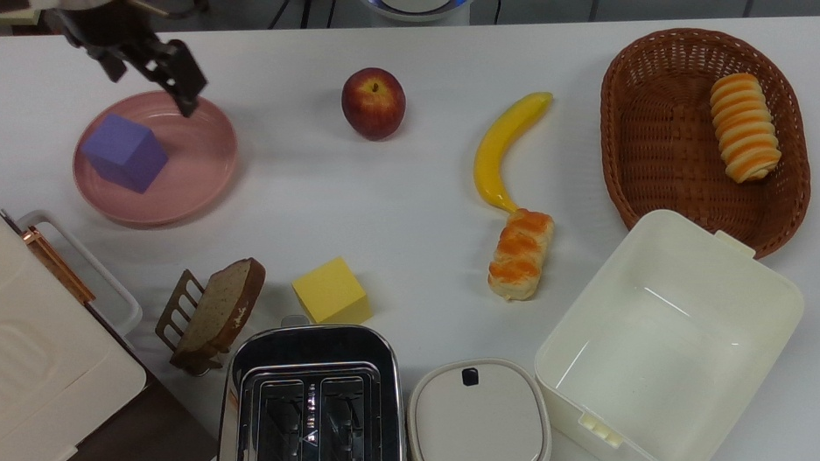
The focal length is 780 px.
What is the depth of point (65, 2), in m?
0.635
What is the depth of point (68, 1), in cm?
63.4
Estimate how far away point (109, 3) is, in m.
0.658
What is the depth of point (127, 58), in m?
0.725
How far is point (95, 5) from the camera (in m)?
0.657
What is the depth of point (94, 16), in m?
0.660
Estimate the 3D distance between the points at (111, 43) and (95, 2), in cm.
4.1
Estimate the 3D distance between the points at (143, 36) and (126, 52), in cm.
3.0
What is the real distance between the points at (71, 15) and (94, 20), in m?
0.018
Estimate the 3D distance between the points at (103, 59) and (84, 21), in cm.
13.2
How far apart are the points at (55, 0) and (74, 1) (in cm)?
1.5
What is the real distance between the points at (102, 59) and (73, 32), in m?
0.103
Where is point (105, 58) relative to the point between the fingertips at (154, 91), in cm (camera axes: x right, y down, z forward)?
-3.9, -2.6, -2.5
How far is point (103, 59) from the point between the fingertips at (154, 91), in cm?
5.4
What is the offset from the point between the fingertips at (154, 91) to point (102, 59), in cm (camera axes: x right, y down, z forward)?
-4.1, -2.4, -2.8
